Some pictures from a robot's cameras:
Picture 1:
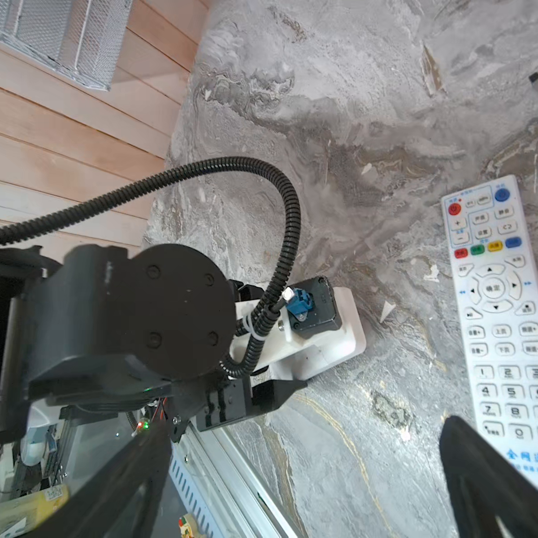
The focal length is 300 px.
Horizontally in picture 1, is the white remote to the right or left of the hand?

Right.

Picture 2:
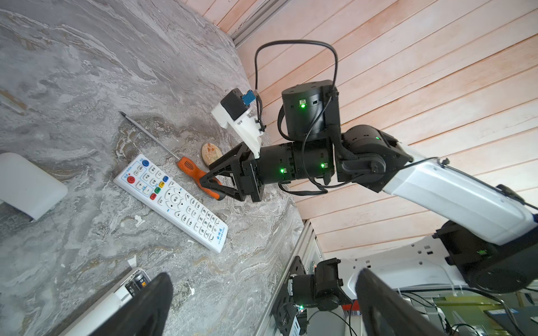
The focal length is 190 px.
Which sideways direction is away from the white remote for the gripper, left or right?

Right.

